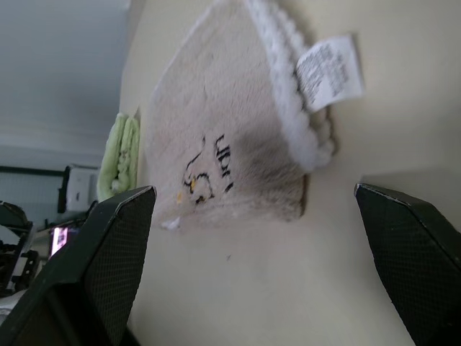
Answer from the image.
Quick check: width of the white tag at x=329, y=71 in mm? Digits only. 22
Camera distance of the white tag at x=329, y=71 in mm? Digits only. 107
